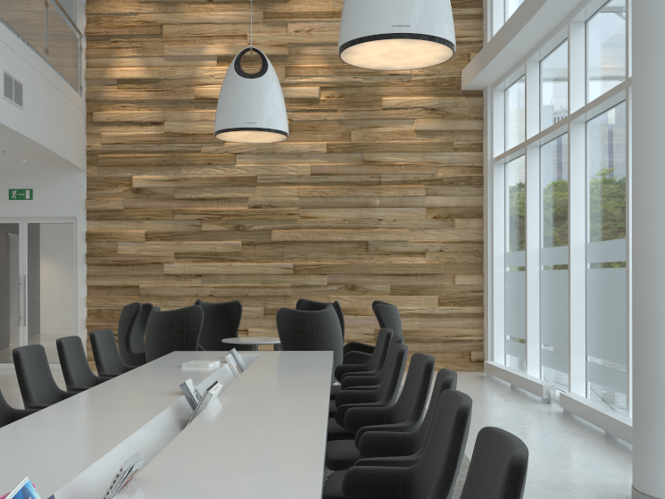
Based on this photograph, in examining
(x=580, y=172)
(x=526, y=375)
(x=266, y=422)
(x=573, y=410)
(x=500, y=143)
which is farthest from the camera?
(x=500, y=143)

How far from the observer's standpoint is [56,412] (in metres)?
4.02

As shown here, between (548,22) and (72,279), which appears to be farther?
(72,279)

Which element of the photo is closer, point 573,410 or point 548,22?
point 573,410

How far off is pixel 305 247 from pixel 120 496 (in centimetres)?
979

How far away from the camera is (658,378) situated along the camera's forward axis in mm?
4708

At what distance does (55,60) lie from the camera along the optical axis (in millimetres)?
10855

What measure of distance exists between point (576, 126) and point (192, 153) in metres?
6.05

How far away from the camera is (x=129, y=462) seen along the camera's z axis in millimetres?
2555

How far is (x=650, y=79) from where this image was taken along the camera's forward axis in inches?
190

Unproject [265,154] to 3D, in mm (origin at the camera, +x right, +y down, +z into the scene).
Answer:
(-1032, -1455, 12277)

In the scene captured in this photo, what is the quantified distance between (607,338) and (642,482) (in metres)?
3.32

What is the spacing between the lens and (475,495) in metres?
2.30

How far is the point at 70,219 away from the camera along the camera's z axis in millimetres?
12481

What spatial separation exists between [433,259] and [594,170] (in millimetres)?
4016

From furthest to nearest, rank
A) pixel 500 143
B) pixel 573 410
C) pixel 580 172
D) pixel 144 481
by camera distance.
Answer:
pixel 500 143 > pixel 580 172 > pixel 573 410 > pixel 144 481

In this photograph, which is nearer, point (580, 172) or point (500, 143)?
point (580, 172)

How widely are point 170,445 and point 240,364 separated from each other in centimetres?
353

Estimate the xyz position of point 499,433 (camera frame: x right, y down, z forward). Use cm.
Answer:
(49, 54, 229)

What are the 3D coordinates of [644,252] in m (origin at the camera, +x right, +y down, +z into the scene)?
(1.91, 0.02, 4.82)

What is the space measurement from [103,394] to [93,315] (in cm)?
801

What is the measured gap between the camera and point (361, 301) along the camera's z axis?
12.1 m

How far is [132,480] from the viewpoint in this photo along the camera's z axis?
265cm
